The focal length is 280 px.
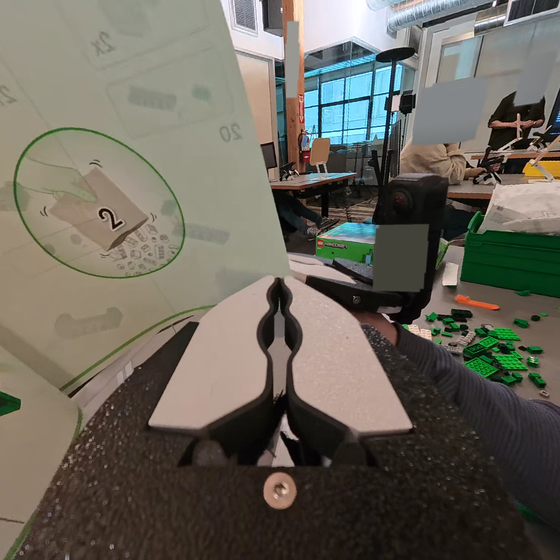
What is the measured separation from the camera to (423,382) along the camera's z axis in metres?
0.073

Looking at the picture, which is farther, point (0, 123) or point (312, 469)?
point (0, 123)

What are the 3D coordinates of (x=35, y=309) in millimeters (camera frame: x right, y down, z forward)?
(-136, 17, 151)

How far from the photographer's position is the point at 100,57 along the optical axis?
0.122 metres

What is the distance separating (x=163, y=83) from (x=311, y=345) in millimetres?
127

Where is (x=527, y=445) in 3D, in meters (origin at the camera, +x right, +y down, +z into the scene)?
(0.186, 0.126, 0.201)

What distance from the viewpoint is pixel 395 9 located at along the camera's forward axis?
15.430 ft

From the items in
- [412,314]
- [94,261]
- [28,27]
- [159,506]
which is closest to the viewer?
[159,506]

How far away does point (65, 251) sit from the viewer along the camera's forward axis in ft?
0.494

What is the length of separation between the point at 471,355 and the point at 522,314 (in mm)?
211

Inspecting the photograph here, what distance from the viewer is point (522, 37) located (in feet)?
17.076

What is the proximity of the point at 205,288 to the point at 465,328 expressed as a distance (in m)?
0.510

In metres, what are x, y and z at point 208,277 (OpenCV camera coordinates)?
(-0.039, 0.000, 0.150)

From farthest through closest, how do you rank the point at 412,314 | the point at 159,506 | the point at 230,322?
the point at 412,314
the point at 230,322
the point at 159,506

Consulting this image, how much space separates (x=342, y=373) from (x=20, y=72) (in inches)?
6.92

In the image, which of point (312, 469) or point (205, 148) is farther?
point (205, 148)

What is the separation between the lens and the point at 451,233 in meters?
2.073

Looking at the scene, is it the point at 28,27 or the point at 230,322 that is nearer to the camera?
the point at 230,322

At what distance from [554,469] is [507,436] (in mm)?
30

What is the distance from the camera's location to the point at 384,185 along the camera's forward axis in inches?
75.71

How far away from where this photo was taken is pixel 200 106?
0.128 metres

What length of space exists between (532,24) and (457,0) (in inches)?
81.04

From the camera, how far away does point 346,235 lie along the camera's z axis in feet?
2.685
